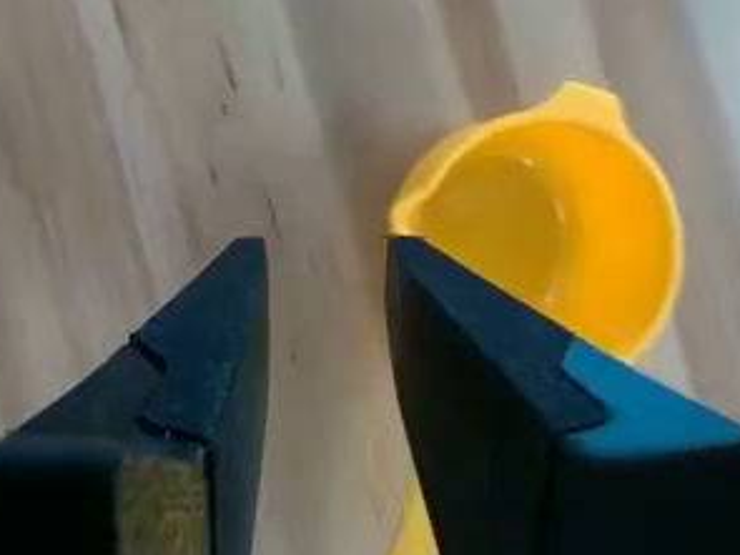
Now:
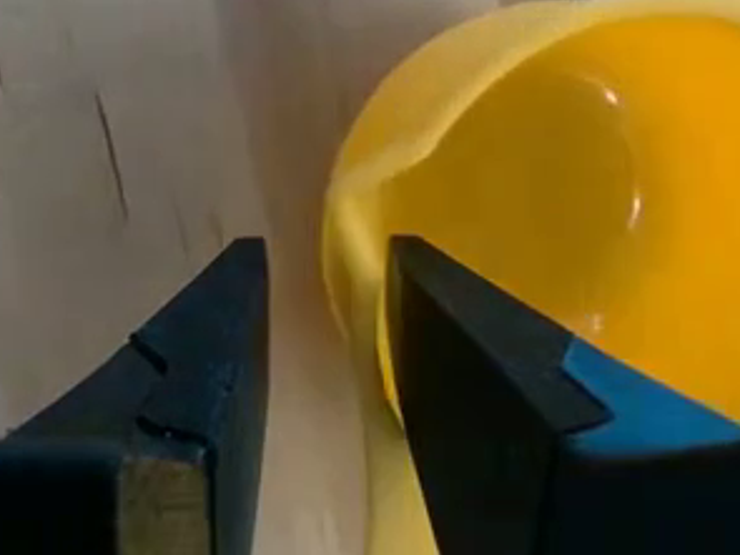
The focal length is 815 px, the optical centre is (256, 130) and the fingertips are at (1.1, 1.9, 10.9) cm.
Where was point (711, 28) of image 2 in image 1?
[566, 132]
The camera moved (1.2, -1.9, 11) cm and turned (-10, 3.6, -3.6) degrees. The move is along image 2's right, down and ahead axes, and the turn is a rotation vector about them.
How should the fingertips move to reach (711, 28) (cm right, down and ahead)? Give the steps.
Same point in image 1: (566, 132)
Lens distortion: small
Corrected for the turn = (566, 132) rotated by (10, -3.6, 3.6) degrees = (516, 8)
Parallax in x = 516 - 711 = -195 px
Pixels from centre = 516 - 256 = 260 px
Depth = (focal length * move right - pixels from centre * move ahead) / parallax = (815 * 1.2 - 260 * 11) / (-195) = (978 - 2860) / (-195) = -1882 / (-195) = 9.7 cm
Right of the camera = (x - centre x) * depth / focal length = (711 - 256) * 9.7 / 815 = 5.4 cm
Down from the camera = (y - centre y) * depth / focal length = (28 - 130) * 9.7 / 815 = -1.2 cm
Offset = (right, down, depth) - fingertips = (5.4, -1.2, 9.7) - (1.1, 1.9, 10.9) = (4.3, -3.1, -1.2) cm
Would the fingertips close on that exact spot? no
